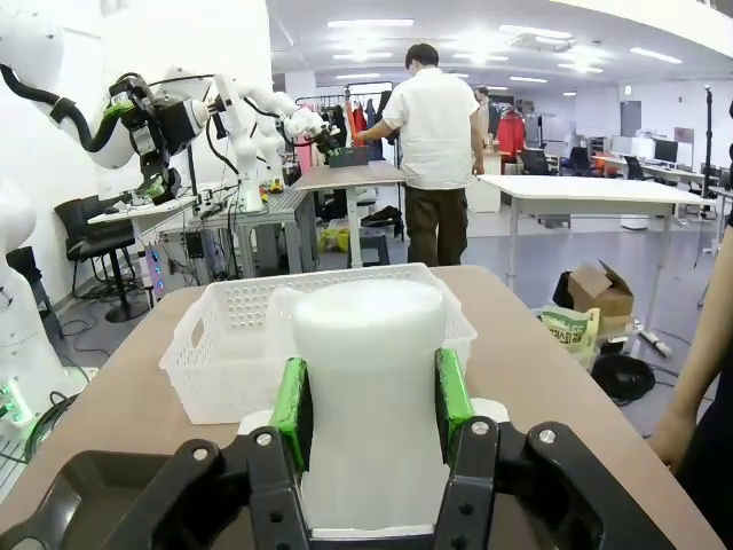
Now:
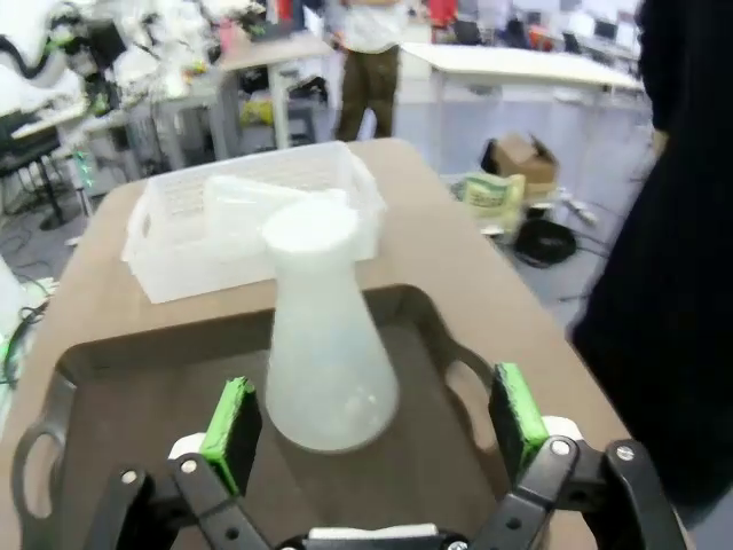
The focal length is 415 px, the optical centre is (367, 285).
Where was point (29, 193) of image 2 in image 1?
[100, 281]
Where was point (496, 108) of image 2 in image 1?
[566, 240]
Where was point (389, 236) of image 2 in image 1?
[479, 373]
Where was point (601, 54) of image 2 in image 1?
[663, 176]
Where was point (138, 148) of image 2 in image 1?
[213, 259]
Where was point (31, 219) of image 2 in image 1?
[98, 307]
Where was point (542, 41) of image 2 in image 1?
[606, 166]
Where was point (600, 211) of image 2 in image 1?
[674, 342]
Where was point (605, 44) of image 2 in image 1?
[666, 164]
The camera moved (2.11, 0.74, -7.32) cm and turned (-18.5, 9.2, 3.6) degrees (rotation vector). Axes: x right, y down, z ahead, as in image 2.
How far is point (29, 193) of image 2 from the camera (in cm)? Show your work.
In image 1: (100, 281)
Lens distortion: too large to triangulate
Estimated depth ≈ 282.6 cm
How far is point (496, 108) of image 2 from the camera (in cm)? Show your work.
In image 1: (566, 240)
Lens distortion: too large to triangulate
Estimated depth ≈ 389.9 cm
